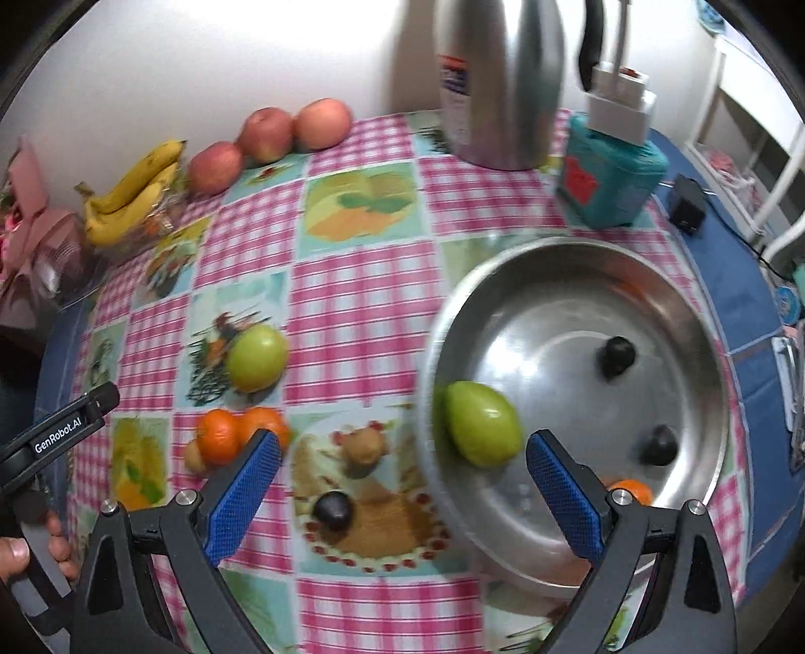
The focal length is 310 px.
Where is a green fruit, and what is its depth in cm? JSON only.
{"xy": [483, 428], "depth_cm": 15.3}
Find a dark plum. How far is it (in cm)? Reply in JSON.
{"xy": [332, 508], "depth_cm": 15.9}
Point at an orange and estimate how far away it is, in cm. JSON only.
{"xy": [641, 492], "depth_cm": 12.5}
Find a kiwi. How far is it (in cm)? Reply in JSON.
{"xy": [362, 446], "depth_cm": 17.1}
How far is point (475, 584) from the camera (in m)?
0.147
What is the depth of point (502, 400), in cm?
15.9
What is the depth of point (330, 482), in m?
0.185
